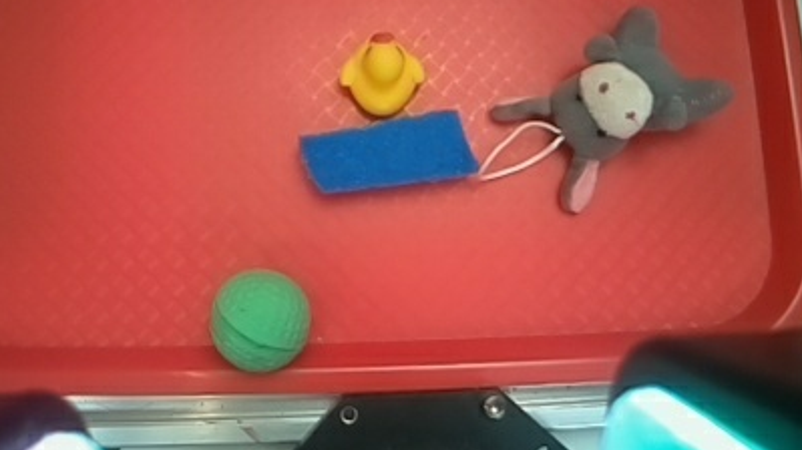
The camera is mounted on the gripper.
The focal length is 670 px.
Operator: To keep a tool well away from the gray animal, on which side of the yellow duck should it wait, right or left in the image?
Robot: Left
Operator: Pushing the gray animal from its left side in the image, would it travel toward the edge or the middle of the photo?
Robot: The edge
